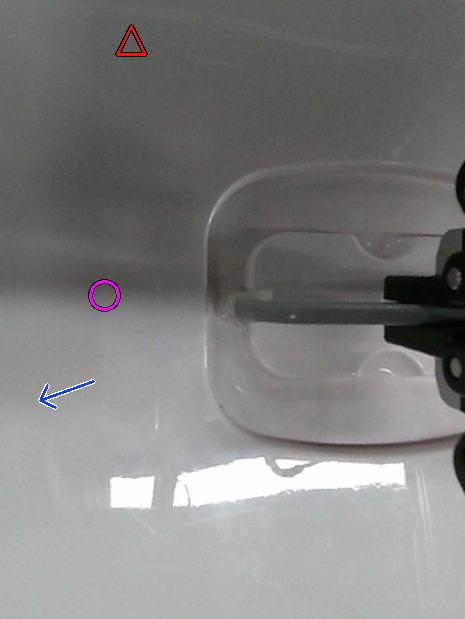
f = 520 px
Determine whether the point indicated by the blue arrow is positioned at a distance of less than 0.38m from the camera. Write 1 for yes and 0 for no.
1
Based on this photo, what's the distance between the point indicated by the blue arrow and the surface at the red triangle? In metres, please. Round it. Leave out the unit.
0.13
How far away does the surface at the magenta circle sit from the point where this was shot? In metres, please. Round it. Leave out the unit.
0.17
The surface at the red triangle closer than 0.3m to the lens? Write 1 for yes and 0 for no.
1
